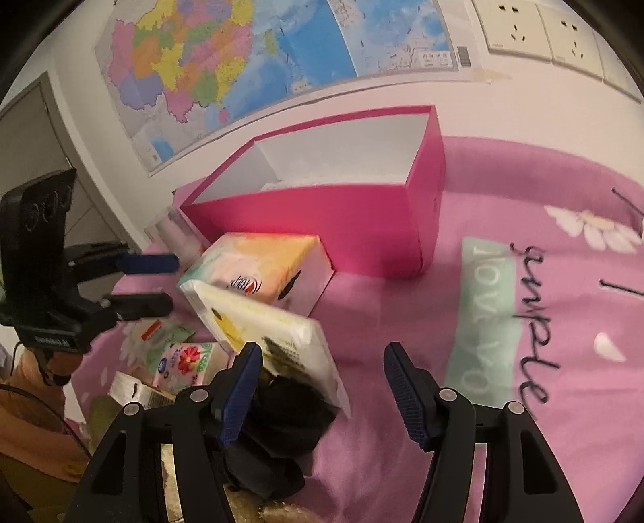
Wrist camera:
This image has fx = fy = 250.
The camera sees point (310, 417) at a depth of 123 mm.
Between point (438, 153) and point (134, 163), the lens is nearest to point (438, 153).
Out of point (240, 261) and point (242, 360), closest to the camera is point (242, 360).
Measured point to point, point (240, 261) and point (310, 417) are 132 mm apart.
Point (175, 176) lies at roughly 589 mm from the camera.
